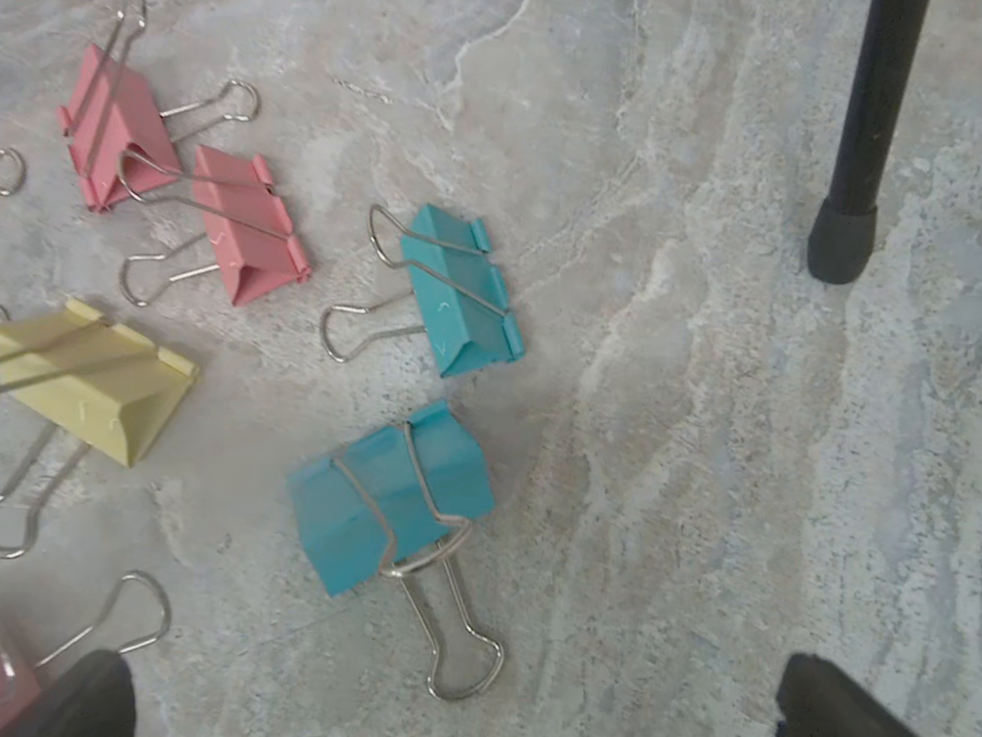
### How far must the arm move sideways so the gripper is aligned with the teal clip at [390, 496] in centimetres?
left 1.7 cm

### How far ahead of your fingertips is the teal clip at [390, 496], counting only the way the gripper faces in centimetres?
7.2 cm

